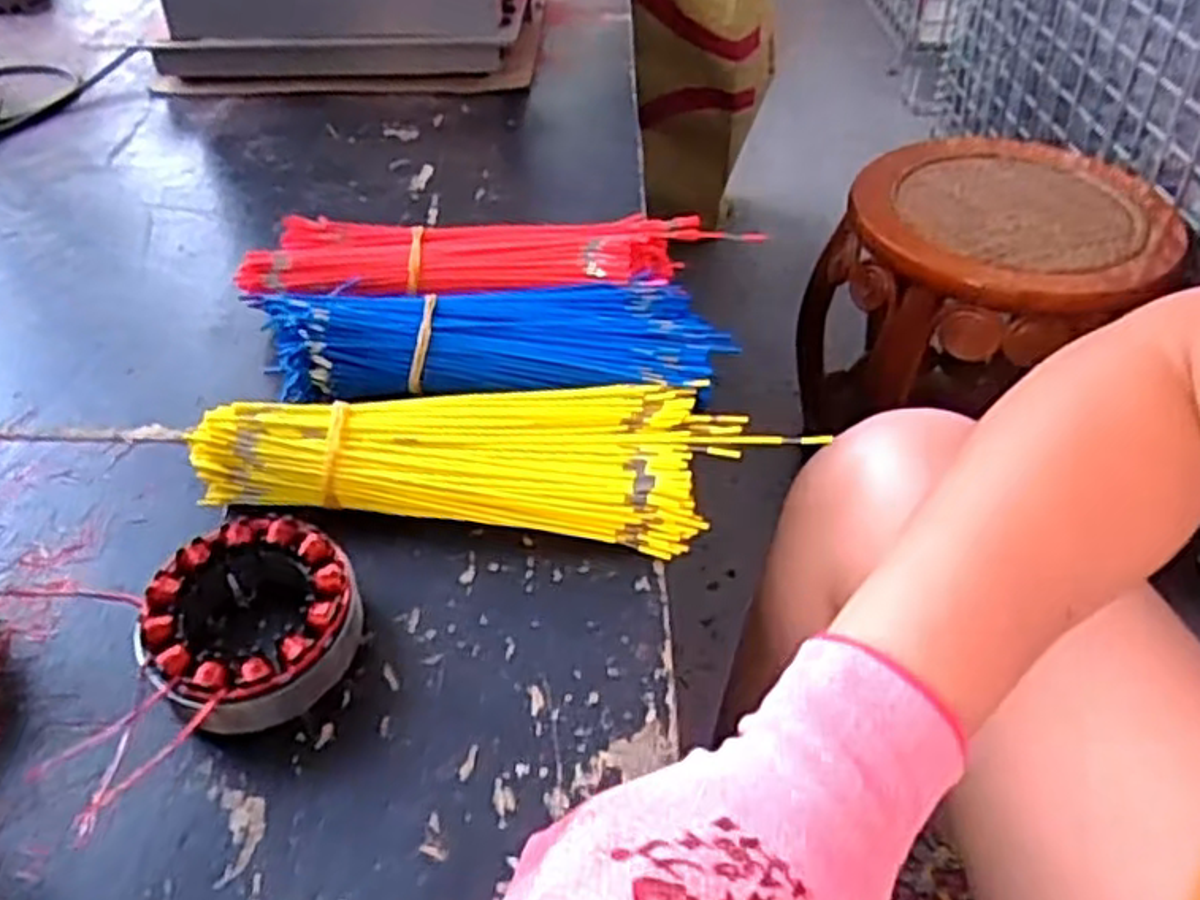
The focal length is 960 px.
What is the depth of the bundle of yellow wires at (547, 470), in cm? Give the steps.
Edge pixels: (186, 442), (831, 438)
Actual span ≈ 32.4 cm
Apparent span = √((831 - 186)² + (442 - 438)²) = 645 px
Depth = focal length · actual span / apparent span = 960 · 32.4 / 645 = 48.2 cm
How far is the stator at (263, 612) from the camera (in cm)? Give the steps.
Edge pixels: (137, 623), (364, 623)
Actual span ≈ 9.7 cm
Apparent span = 364 - 137 = 227 px
Depth = focal length · actual span / apparent span = 960 · 9.7 / 227 = 41.0 cm
